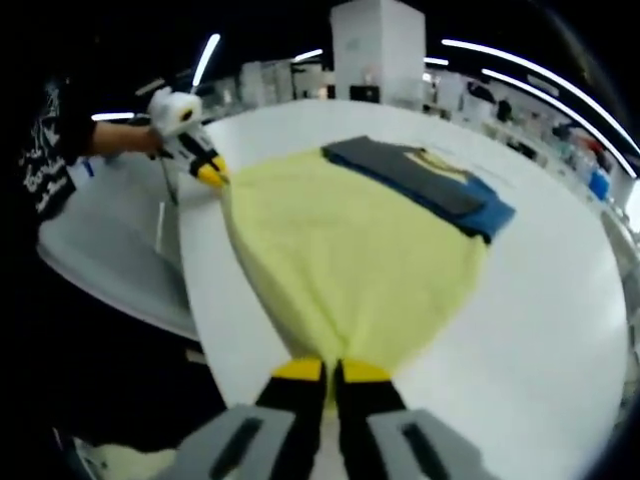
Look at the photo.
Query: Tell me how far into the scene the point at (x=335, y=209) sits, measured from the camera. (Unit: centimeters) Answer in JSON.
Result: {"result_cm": 23.8}
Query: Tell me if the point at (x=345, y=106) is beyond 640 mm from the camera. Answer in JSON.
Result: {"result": true}
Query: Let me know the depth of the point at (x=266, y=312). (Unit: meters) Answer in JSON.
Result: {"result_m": 0.154}
